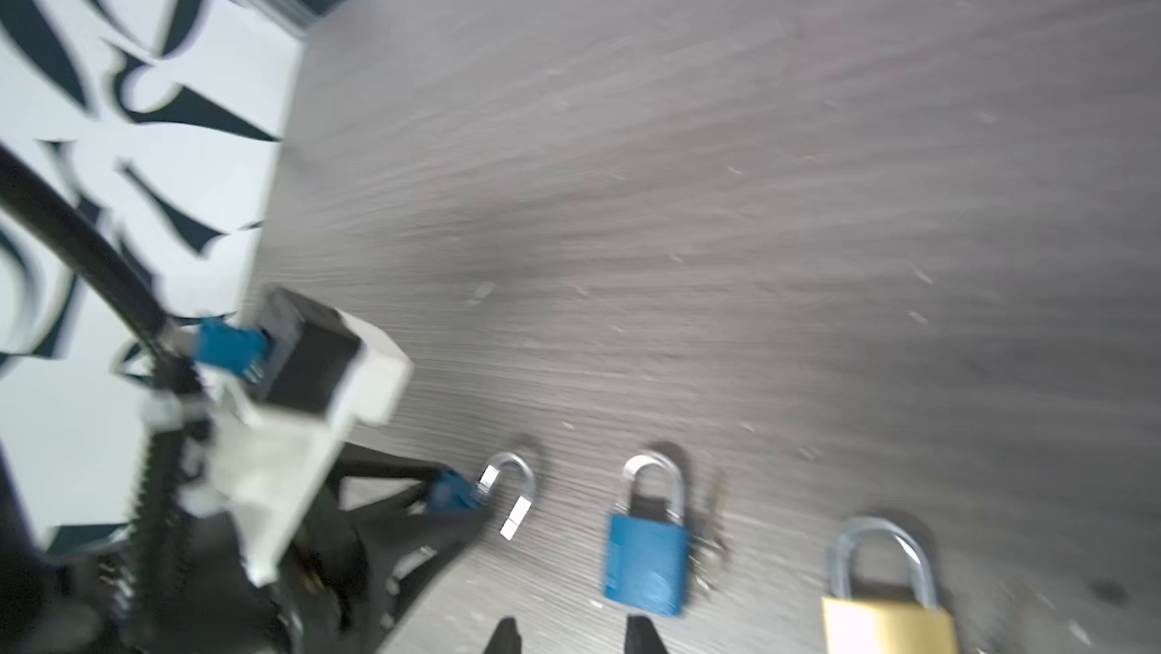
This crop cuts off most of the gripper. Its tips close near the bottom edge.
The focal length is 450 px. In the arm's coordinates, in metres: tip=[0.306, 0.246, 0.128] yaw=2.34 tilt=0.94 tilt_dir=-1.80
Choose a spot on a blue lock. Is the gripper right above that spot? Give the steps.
Blue lock: at (646, 557)
Going straight down, the gripper lands at: (739, 579)
Error right in the image: about -0.033 m
Error up in the image: about 0.007 m
Image right, in the arm's axes = (cos(yaw), sin(yaw)) = (cos(2.34), sin(2.34)) = (-0.696, 0.718)
Image up, in the arm's axes = (-sin(yaw), cos(yaw)) = (-0.718, -0.696)
Move = error right * image right + error up * image up = -0.033 * (-0.696, 0.718) + 0.007 * (-0.718, -0.696) = (0.018, -0.029) m
New position = tip + move = (0.306, 0.246) + (0.018, -0.029) = (0.324, 0.217) m
Length of the move = sqrt(0.018^2 + (-0.029)^2) = 0.034 m
Lined up (within 0.02 m)? 0.034 >= 0.02, so no
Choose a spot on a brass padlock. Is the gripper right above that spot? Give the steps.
Brass padlock: at (894, 647)
Going straight down, the gripper lands at: (739, 579)
Error right in the image: about 0.050 m
Error up in the image: about -0.015 m
Image right, in the arm's axes = (cos(yaw), sin(yaw)) = (cos(2.34), sin(2.34)) = (-0.696, 0.718)
Image up, in the arm's axes = (-sin(yaw), cos(yaw)) = (-0.718, -0.696)
Move = error right * image right + error up * image up = 0.050 * (-0.696, 0.718) + (-0.015) * (-0.718, -0.696) = (-0.024, 0.046) m
New position = tip + move = (0.306, 0.246) + (-0.024, 0.046) = (0.282, 0.292) m
Length of the move = sqrt((-0.024)^2 + 0.046^2) = 0.052 m
Lined up (within 0.02 m)? 0.052 >= 0.02, so no
